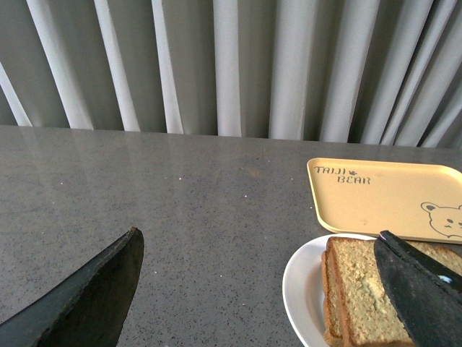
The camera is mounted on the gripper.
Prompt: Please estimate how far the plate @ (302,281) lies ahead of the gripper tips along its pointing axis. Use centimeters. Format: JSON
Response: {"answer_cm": 15.4}

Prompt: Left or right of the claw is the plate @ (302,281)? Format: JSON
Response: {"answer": "right"}

